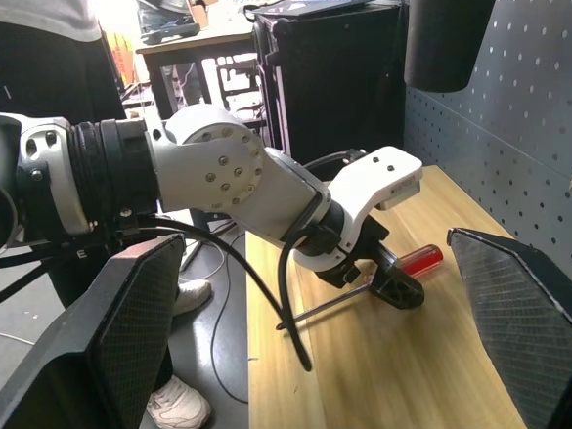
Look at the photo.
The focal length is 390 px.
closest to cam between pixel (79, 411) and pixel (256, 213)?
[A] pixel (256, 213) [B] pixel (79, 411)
[B] pixel (79, 411)
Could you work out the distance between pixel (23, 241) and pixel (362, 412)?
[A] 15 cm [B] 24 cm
[B] 24 cm
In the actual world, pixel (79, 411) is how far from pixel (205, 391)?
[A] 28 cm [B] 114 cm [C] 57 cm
[B] 114 cm
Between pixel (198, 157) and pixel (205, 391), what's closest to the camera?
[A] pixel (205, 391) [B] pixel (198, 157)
[B] pixel (198, 157)
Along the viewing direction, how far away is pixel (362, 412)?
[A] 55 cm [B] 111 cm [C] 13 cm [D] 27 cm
[D] 27 cm
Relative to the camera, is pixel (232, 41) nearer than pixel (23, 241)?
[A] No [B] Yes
[A] No
